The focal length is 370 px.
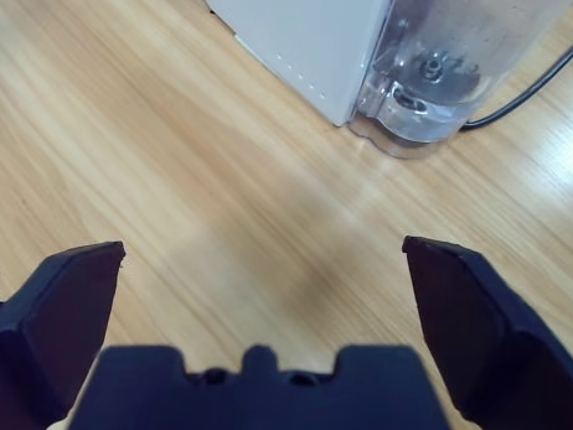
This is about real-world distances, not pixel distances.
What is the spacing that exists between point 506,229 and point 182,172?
24.7 centimetres

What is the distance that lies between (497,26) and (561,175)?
0.554 feet

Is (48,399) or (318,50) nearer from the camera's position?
(48,399)

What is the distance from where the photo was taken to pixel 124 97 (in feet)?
1.02

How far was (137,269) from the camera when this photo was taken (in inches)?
10.25

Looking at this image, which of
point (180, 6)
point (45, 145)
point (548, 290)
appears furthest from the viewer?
point (180, 6)

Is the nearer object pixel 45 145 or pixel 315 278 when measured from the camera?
pixel 315 278

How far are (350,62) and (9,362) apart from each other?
237 millimetres

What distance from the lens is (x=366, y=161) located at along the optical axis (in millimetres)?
300

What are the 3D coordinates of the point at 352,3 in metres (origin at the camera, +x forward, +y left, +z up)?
(0.216, -0.035, 0.112)

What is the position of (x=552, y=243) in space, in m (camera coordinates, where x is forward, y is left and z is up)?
(0.283, -0.195, -0.022)

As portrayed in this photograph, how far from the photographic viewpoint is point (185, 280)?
0.849 ft

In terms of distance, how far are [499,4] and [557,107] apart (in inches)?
7.60

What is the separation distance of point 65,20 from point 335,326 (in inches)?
13.86

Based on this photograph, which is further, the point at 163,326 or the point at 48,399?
the point at 163,326

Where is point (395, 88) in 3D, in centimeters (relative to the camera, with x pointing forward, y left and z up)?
(25.1, -6.8, 7.9)

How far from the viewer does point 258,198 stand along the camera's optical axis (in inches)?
11.19

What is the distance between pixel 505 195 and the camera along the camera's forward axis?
0.29 metres

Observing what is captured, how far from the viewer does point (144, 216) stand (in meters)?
0.28

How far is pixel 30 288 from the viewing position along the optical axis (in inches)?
3.07

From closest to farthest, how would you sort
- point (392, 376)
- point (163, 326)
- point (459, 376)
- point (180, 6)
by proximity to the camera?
point (392, 376), point (459, 376), point (163, 326), point (180, 6)

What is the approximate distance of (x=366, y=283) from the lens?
265 millimetres

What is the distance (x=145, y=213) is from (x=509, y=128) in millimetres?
293
